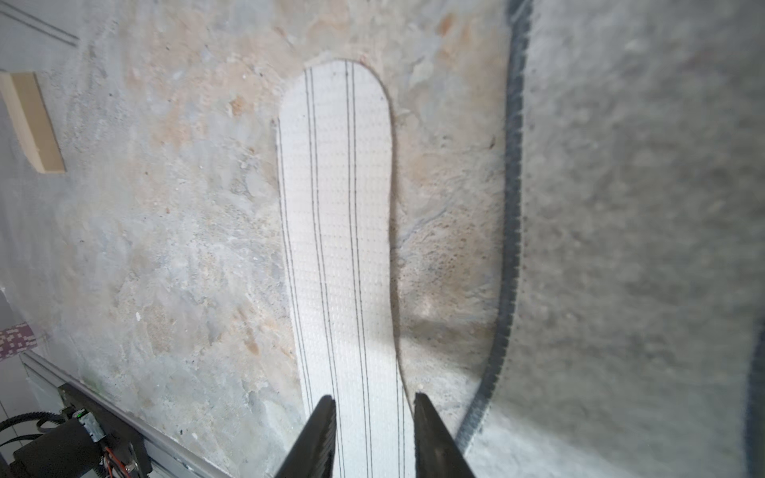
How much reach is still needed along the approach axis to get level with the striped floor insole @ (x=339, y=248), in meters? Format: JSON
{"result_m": 0.044}

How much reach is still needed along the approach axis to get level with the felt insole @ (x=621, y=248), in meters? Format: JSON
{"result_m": 0.006}

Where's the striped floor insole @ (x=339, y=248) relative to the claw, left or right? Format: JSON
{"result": "left"}

